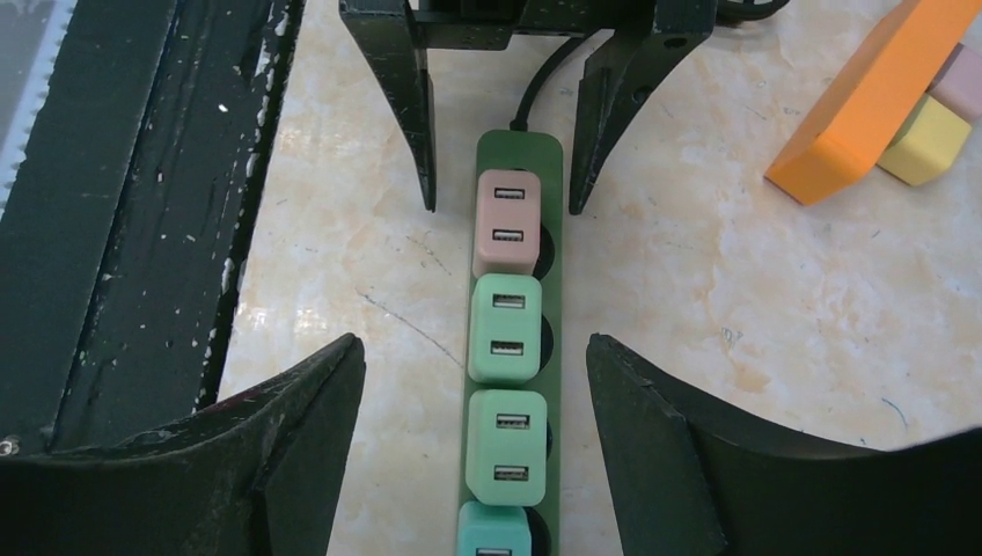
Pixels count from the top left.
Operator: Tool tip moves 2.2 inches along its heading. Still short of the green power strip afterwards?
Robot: Yes.
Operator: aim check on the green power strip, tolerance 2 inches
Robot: Yes.
